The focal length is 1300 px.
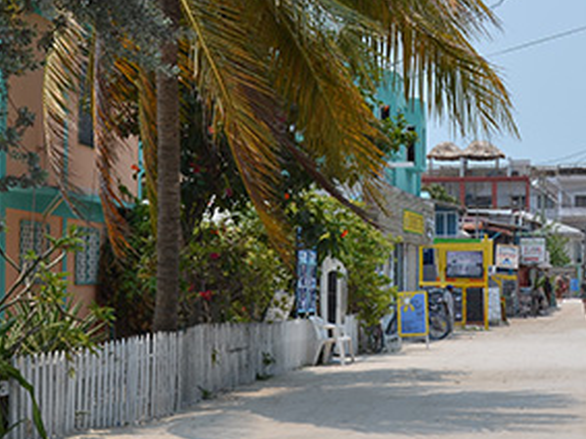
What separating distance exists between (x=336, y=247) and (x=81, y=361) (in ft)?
35.0

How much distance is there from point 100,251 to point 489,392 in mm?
6722

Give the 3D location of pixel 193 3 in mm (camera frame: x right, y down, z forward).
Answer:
(-1115, -2435, 14628)

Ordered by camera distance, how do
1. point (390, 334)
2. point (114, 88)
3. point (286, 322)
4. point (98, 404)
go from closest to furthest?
point (98, 404), point (114, 88), point (286, 322), point (390, 334)

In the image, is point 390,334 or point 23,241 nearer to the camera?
point 23,241

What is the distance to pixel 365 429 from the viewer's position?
1392 cm

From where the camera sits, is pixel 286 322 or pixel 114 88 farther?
pixel 286 322

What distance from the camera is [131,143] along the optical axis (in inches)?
891

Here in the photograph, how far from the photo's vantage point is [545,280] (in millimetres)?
75157

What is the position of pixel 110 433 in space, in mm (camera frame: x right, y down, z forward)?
(-1899, 2239, 13691)

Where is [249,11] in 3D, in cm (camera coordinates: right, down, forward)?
(-53, -255, 1588)

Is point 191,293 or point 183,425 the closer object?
point 183,425

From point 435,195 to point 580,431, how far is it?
158 feet

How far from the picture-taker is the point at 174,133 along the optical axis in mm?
16172

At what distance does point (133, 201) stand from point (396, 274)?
78.7 ft

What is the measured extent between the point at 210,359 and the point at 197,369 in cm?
86

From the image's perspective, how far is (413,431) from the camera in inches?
536

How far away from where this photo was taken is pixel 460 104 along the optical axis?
634 inches

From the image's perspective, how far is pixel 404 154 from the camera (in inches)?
1923

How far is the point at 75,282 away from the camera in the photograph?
19.8 m

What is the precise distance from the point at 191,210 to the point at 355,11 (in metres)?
6.27

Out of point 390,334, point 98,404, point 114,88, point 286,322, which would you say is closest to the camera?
point 98,404

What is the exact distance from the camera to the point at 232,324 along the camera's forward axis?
19850mm
